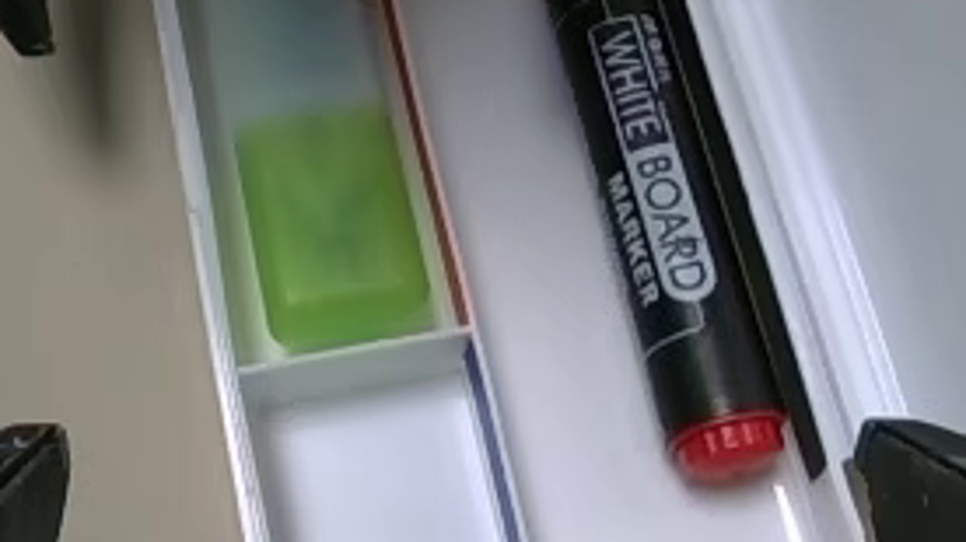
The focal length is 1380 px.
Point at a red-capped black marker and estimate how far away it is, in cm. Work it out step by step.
Pixel: (715, 393)
Endpoints: (596, 166), (694, 136)
Size in pixels = √((694 - 596)² + (166 - 136)²) = 102 px
Physical size ≈ 1.6 cm
Distance from the camera = focal length × physical size / size in pixels = 1380 × 1.6 / 102 = 21.6 cm
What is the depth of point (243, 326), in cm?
21.5
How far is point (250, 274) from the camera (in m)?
0.217
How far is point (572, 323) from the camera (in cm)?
21.5
